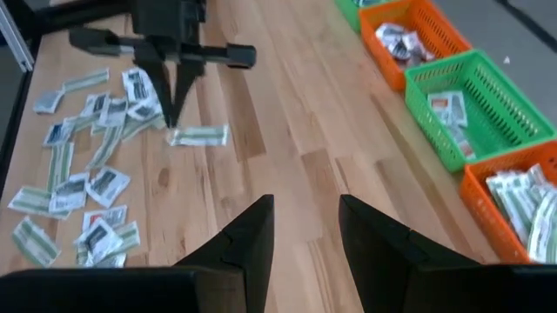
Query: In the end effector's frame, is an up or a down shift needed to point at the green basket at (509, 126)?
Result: down
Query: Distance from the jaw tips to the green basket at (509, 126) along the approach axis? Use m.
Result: 0.256
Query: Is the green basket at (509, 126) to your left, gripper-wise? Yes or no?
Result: no
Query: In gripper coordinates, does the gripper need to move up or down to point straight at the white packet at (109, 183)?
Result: down
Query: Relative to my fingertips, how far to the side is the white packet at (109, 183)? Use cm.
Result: 26.5 to the left
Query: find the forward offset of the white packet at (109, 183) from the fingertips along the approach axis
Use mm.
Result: 272
